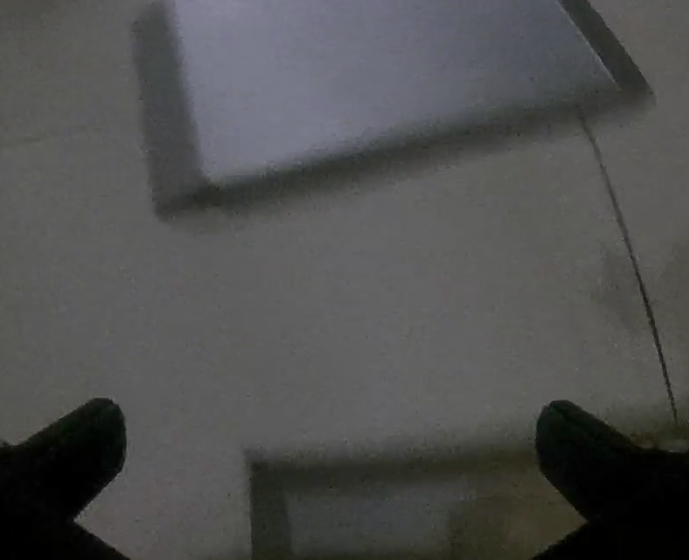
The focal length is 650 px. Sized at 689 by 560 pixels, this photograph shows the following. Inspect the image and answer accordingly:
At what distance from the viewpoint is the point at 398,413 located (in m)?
0.41

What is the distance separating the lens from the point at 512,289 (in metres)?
0.43

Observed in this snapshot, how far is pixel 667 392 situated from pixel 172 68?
47.0cm

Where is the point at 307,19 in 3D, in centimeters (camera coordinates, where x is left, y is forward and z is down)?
(3.2, 52.5, -22.2)

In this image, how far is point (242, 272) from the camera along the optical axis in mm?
450

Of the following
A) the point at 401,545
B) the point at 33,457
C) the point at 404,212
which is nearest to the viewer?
the point at 33,457

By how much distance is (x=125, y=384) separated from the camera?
1.377 feet

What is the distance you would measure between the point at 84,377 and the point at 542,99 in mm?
401

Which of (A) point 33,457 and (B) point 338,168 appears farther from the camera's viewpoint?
(B) point 338,168

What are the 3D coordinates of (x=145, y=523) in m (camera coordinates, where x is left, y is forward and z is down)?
(0.126, 0.382, 0.157)

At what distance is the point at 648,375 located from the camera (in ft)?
1.33

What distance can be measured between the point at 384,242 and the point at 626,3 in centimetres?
35.7

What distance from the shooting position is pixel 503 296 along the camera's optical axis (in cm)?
43.4

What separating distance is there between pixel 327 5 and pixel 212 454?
0.38 m

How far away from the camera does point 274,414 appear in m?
0.41

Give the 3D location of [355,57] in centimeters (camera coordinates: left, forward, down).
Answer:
(-0.9, 50.5, -17.9)

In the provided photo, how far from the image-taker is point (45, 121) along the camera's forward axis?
0.52 m

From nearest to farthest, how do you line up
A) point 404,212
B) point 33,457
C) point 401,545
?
point 33,457
point 401,545
point 404,212

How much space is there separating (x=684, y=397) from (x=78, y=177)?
484 mm

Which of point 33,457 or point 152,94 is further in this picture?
point 152,94

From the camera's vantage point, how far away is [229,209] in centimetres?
47.0

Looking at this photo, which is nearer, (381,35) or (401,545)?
(401,545)

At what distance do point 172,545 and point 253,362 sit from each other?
0.434 ft
